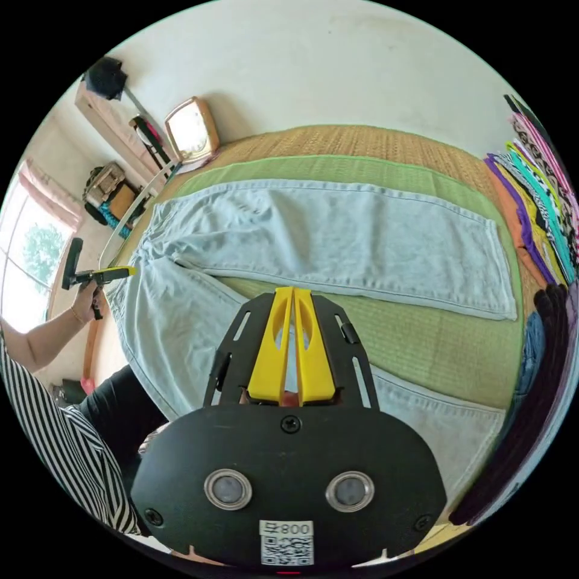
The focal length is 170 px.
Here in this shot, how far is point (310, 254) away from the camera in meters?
0.210

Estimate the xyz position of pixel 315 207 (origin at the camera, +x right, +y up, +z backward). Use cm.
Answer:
(3.4, 13.0, -23.8)

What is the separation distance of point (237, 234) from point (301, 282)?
142 mm

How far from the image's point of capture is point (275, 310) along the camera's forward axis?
0.095m

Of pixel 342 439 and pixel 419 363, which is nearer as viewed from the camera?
pixel 342 439

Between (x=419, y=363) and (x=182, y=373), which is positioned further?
(x=182, y=373)

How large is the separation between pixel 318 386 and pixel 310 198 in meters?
0.267

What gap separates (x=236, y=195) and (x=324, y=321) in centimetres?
34.1

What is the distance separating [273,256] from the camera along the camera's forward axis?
8.87 inches

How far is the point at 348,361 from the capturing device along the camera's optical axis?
6.9cm

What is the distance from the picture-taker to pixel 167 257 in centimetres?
28.8

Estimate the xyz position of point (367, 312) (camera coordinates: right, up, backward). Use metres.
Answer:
(0.079, -0.022, -0.168)

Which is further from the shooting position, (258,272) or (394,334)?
(258,272)

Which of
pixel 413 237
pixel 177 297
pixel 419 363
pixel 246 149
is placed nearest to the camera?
pixel 419 363

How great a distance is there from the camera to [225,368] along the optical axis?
6.6 centimetres

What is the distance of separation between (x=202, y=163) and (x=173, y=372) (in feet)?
2.242

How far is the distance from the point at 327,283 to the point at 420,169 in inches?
12.01

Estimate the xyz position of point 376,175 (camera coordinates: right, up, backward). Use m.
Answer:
(0.146, 0.204, -0.234)

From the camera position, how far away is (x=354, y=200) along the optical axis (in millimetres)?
224

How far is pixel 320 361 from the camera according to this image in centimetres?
6.9

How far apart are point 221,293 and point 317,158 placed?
0.334 meters

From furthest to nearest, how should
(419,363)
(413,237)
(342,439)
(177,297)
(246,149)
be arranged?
(246,149)
(177,297)
(413,237)
(419,363)
(342,439)

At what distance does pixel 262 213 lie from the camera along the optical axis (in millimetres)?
259
